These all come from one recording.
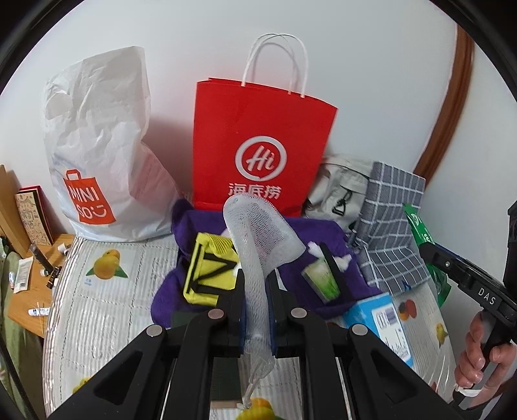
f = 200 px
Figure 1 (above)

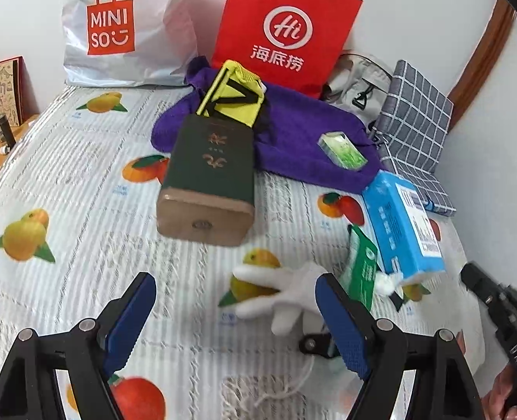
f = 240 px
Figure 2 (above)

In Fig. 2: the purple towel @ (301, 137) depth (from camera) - 38.7 cm
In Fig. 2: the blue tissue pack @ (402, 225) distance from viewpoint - 26.6 cm
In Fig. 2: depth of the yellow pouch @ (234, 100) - 29.1 cm
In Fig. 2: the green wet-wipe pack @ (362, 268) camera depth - 25.5 cm
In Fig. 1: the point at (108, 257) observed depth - 28.9 cm
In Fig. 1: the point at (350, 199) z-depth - 41.0 cm
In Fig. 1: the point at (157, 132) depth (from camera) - 34.9 cm
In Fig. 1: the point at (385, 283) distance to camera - 34.7 cm
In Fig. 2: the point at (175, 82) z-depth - 35.3 cm
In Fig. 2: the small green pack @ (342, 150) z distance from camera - 35.9 cm
